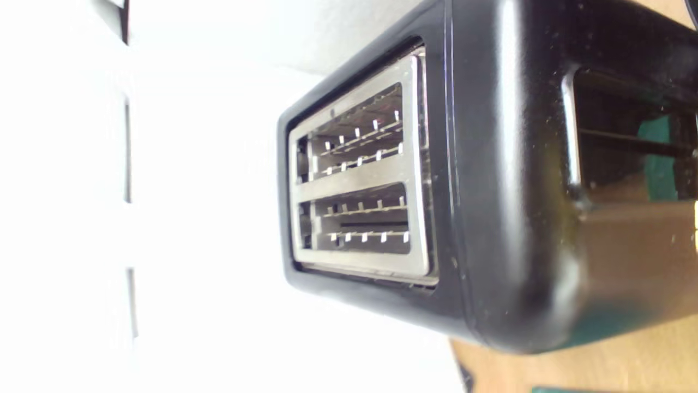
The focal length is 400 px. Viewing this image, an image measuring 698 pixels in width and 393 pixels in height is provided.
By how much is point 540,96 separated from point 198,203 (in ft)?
1.820

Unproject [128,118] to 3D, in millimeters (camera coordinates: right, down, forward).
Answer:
(-339, -144, 664)

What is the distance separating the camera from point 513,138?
0.253 meters

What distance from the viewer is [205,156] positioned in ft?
2.270

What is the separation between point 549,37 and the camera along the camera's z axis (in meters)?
0.247

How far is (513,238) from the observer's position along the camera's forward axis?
0.255 m

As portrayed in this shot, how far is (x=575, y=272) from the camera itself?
24.7 centimetres

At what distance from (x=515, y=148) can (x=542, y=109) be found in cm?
2.7

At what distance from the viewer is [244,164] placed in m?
0.716

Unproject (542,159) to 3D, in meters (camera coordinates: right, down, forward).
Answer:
(0.124, -0.029, 0.247)

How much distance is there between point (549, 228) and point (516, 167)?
42 millimetres

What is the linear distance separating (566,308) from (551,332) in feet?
0.061

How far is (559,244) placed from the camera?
24.7 cm

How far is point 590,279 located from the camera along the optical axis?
250 millimetres

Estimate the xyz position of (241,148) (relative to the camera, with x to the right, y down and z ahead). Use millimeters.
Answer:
(-170, -104, 719)

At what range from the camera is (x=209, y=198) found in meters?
0.680
